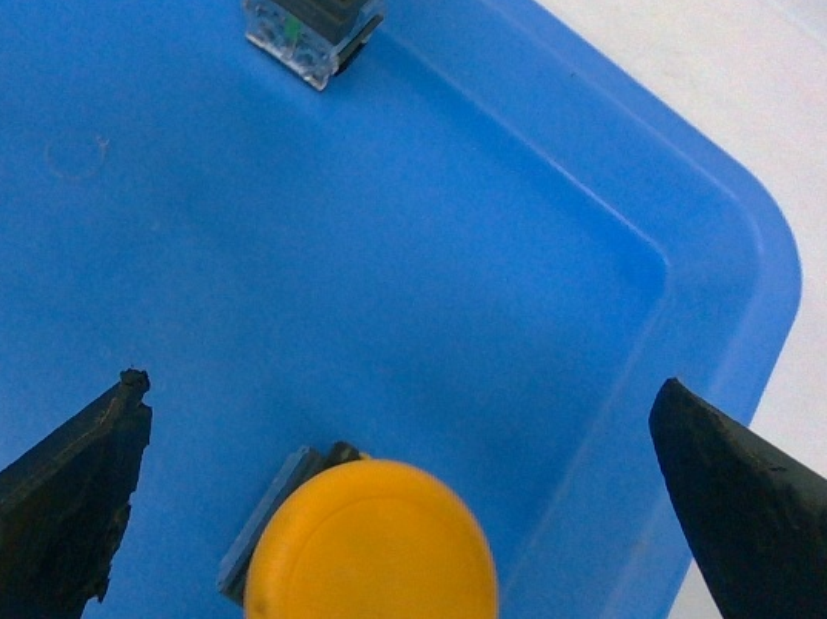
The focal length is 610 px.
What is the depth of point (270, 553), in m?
0.089
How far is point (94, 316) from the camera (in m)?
0.165
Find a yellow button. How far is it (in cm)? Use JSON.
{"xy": [373, 545], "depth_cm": 9.0}
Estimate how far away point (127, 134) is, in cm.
18.5
